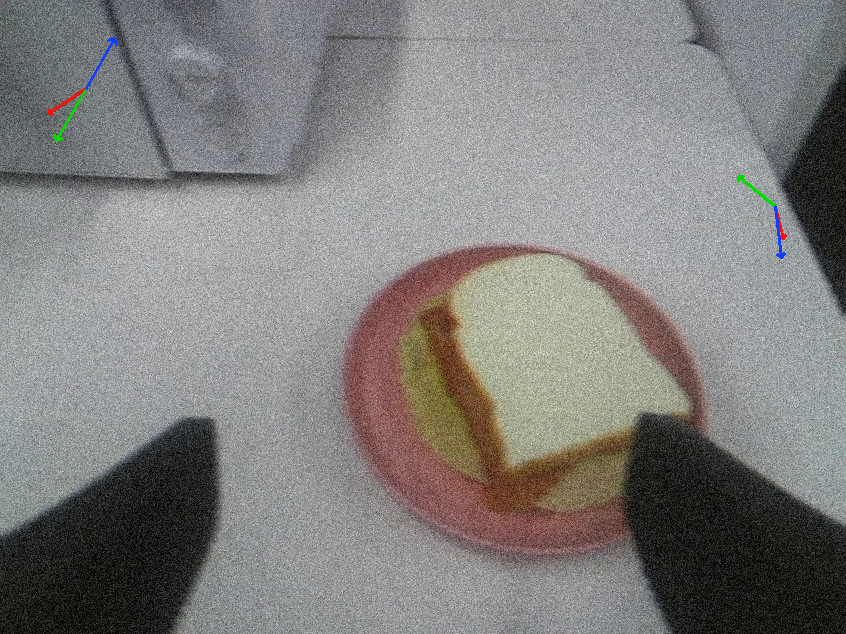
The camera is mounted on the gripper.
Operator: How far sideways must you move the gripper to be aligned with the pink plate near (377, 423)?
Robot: Looks like 2.2 cm to the left.
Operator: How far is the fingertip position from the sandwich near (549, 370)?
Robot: Approximately 25.2 cm.
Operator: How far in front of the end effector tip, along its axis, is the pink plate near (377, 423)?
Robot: Still 23.5 cm.
